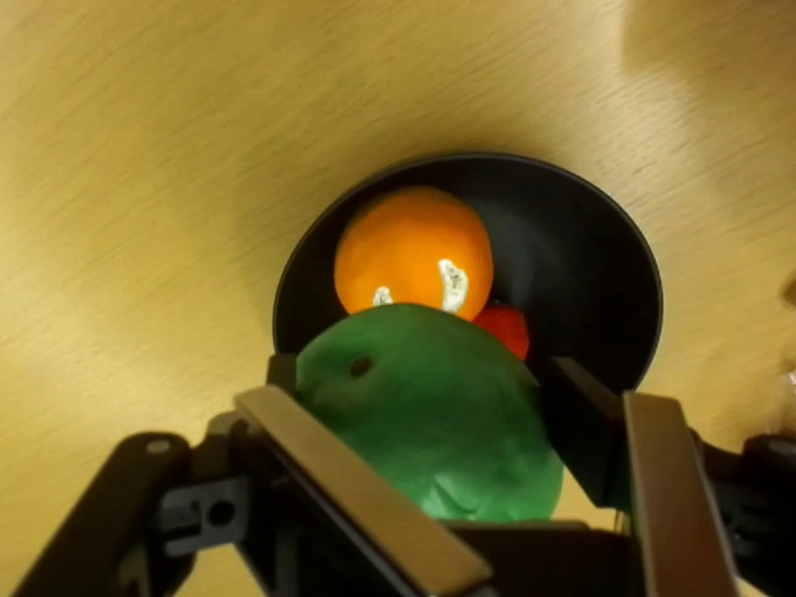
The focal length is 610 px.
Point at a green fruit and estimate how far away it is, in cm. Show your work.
Location: (416, 386)
Opposite edges: (341, 321), (553, 508)
Span in the image = sqrt((553 - 341)^2 + (508 - 321)^2) = 283 px
Physical span ≈ 6.8 cm
Depth = focal length * physical span / span in the image = 610 * 6.8 / 283 = 14.7 cm
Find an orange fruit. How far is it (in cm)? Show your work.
Location: (412, 247)
Opposite edges: (337, 247), (491, 255)
Span in the image = sqrt((491 - 337)^2 + (255 - 247)^2) = 154 px
Physical span ≈ 6.8 cm
Depth = focal length * physical span / span in the image = 610 * 6.8 / 154 = 26.9 cm
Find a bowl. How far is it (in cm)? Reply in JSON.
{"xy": [578, 279], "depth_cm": 30.7}
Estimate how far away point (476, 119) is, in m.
0.295
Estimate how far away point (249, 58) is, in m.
0.294
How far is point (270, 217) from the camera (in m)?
0.335
